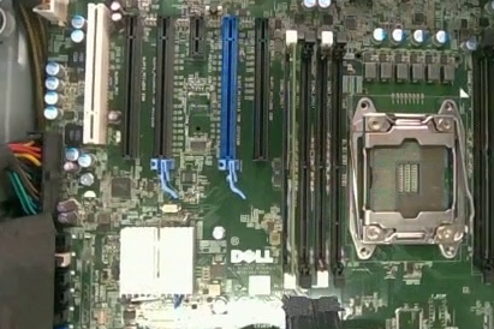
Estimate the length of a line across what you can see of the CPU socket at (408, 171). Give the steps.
Actual span ≈ 8.3 cm
Endpoints: (408, 115), (410, 244)
Span in pixels = √((410 − 408)² + (244 − 115)²) = 129 px
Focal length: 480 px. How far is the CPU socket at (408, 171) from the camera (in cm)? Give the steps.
Distance = focal length × actual span ÷ span in pixels = 480 × 8.3 ÷ 129 = 30.9 cm
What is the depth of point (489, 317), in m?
0.308
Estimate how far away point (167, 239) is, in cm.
29.0
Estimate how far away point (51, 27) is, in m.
0.299
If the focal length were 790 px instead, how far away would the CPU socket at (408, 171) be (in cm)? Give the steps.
Distance = focal length × actual span ÷ span in pixels = 790 × 8.3 ÷ 129 = 50.8 cm
